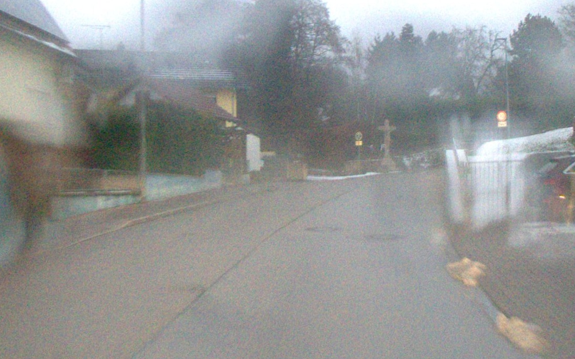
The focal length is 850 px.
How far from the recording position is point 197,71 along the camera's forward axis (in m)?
64.8

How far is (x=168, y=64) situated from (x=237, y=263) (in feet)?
178

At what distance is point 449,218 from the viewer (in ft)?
62.4

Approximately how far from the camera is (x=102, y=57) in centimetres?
6447

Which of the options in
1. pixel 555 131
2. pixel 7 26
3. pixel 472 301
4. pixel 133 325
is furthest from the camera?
pixel 555 131

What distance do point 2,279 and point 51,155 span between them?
14896mm

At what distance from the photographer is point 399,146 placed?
66801mm

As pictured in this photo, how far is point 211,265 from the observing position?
1189cm

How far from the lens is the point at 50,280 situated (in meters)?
10.6

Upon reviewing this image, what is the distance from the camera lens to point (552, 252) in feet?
41.4

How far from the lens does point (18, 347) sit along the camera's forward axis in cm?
694

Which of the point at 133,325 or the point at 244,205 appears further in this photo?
the point at 244,205

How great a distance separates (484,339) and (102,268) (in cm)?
612

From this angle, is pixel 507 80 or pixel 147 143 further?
pixel 507 80

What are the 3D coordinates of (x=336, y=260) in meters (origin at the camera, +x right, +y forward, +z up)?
(0.74, 12.69, -1.15)

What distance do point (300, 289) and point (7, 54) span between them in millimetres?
14920

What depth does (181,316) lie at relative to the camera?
817 centimetres

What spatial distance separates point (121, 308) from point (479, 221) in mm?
11002

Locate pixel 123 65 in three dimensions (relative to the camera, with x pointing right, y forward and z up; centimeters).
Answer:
(-1231, 6391, 812)

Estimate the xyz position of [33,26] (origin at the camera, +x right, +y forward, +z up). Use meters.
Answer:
(-6.95, 23.34, 4.01)

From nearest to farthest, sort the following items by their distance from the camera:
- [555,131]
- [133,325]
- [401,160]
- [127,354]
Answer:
[127,354] → [133,325] → [555,131] → [401,160]

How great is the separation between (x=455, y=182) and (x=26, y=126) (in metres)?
12.6

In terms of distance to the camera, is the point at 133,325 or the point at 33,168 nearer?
the point at 133,325
